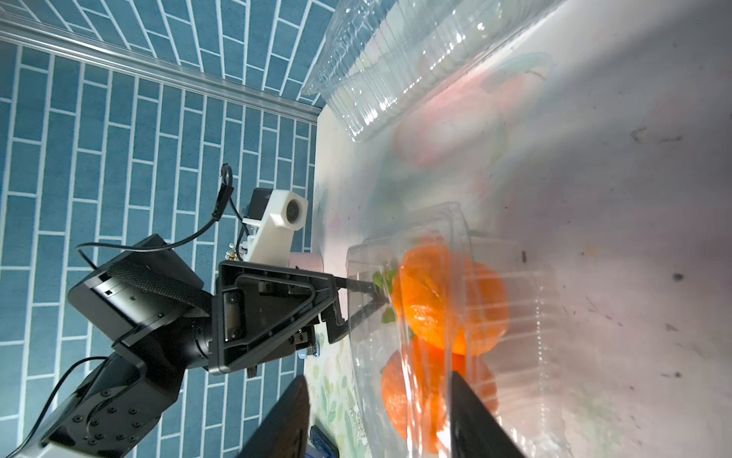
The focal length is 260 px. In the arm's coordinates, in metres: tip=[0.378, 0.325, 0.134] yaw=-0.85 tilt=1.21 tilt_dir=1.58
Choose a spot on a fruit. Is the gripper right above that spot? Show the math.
Fruit: at (420, 431)
Where the gripper would land: (557, 352)
Error right in the image ≈ -0.010 m
Error up in the image ≈ -0.024 m
Image right, in the arm's axes = (cos(yaw), sin(yaw)) = (cos(-0.85), sin(-0.85)) = (0.660, -0.751)
Image up, in the arm's axes = (-sin(yaw), cos(yaw)) = (0.751, 0.660)
Move = error right × image right + error up × image up = -0.010 × (0.660, -0.751) + (-0.024) × (0.751, 0.660) = (-0.025, -0.008) m
Goal = tip + move = (0.378, 0.325) + (-0.025, -0.008) = (0.353, 0.317) m
Length of the move = √((-0.025)² + (-0.008)²) = 0.026 m
Lined up (within 0.02 m)? 0.026 ≥ 0.02, so no
